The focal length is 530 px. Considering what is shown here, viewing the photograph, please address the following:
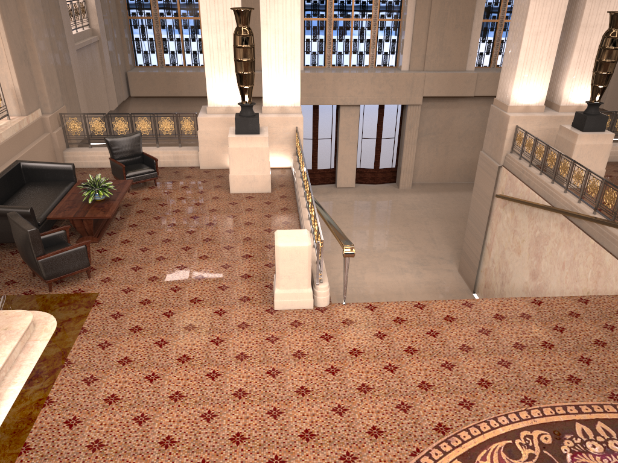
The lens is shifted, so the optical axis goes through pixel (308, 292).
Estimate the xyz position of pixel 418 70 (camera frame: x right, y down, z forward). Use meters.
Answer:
(3.35, -6.78, 16.25)

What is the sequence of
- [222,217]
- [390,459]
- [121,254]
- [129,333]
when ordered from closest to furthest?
[390,459], [129,333], [121,254], [222,217]

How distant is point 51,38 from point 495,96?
13014 millimetres

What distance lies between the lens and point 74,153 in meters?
10.0

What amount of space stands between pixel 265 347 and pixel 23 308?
2.83 m

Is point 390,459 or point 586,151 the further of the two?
point 586,151

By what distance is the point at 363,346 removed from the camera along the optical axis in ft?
17.9

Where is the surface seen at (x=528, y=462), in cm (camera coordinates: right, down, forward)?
(173, 134, 419)

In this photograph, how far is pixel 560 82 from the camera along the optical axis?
34.0 ft

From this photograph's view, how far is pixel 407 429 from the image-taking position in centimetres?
446

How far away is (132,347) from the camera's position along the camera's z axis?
538cm

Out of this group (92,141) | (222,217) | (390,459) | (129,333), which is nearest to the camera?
(390,459)

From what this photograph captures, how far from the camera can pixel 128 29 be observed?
15540 mm

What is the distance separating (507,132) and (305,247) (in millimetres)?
6592

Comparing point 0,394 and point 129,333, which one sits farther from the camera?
point 129,333

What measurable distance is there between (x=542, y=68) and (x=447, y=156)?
8038 mm

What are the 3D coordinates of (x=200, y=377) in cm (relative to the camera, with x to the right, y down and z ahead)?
(-102, 80, 500)

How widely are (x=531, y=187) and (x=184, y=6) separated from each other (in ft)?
38.0

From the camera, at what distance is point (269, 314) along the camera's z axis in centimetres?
592

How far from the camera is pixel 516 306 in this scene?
6131 millimetres

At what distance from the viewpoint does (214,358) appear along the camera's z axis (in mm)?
5245

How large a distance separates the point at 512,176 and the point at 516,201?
0.87 metres

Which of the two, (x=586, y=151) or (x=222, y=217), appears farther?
(x=586, y=151)
